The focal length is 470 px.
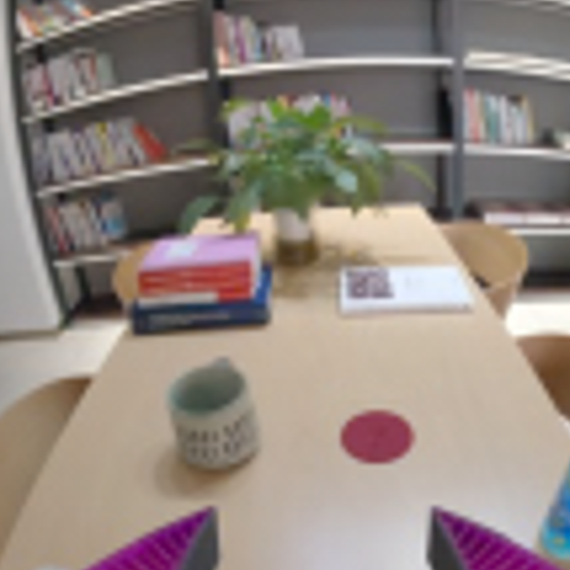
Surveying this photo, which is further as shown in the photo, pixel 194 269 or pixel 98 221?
pixel 98 221

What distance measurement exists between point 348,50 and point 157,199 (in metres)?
1.297

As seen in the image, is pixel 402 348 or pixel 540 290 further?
pixel 540 290

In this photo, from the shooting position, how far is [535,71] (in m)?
1.824

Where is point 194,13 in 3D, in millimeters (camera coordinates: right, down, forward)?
(-482, -1409, 2065)

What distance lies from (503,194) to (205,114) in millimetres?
1678

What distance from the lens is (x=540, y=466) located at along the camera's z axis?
0.446 m

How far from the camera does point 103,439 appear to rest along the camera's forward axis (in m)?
0.573

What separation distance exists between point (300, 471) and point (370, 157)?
2.050 feet

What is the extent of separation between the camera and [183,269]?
0.791m

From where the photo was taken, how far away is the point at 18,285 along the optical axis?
2.337 metres

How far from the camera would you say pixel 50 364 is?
219.6 cm

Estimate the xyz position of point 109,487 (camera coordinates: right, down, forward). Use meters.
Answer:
(-0.216, 0.236, 0.493)

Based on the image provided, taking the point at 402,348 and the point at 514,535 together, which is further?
the point at 402,348

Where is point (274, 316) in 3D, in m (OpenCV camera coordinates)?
(-0.020, 0.056, 0.834)

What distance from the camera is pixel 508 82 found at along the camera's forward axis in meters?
2.081

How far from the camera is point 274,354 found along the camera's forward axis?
2.371 ft

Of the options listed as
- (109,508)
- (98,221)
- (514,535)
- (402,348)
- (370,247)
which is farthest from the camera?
(98,221)

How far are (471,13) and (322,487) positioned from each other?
2.374 meters

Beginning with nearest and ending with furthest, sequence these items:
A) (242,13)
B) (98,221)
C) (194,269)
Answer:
(194,269) < (242,13) < (98,221)

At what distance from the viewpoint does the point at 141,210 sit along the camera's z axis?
8.351 feet

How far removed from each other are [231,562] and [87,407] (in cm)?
36.1

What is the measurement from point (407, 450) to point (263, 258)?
2.198 feet
